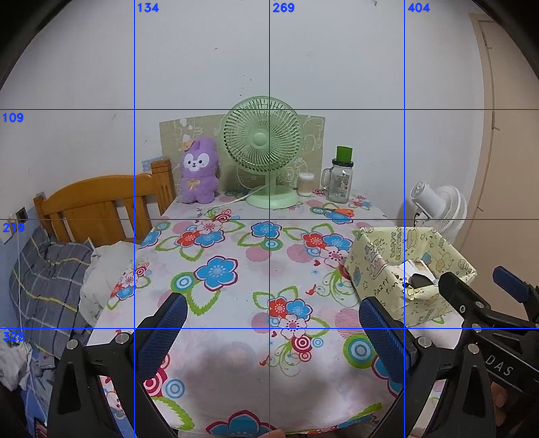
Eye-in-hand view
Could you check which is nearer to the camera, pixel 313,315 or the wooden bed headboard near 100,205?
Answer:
pixel 313,315
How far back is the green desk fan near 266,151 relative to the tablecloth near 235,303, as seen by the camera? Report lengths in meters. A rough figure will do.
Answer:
0.18
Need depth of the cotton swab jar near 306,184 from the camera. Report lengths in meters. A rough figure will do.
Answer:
0.69
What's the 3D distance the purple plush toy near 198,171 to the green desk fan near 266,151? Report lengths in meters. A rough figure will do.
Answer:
0.25
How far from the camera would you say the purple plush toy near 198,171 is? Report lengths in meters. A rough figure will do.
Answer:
0.61
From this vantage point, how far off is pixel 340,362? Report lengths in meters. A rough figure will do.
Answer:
0.23
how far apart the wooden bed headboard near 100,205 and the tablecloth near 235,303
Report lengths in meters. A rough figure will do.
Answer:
0.80
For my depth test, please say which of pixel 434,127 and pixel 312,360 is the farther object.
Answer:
pixel 434,127
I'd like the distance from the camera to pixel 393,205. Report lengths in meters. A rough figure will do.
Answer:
0.86
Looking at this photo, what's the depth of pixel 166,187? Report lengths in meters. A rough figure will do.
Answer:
0.67
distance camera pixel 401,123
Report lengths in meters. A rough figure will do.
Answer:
0.65
